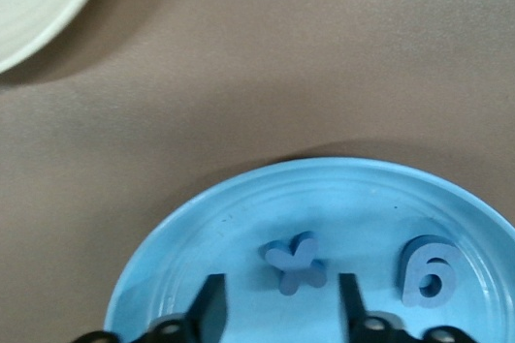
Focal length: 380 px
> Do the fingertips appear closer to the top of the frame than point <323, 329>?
Yes.
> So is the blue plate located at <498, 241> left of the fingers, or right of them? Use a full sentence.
To bring the tool in line with the blue plate located at <498, 241>, nudge it right.
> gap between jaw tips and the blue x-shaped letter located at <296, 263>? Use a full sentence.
The Euclidean distance from the gripper fingertips to the blue x-shaped letter located at <296, 263> is 1.4 cm.
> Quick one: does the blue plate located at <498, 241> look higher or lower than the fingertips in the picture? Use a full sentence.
In the picture, the blue plate located at <498, 241> appears higher than the fingertips.
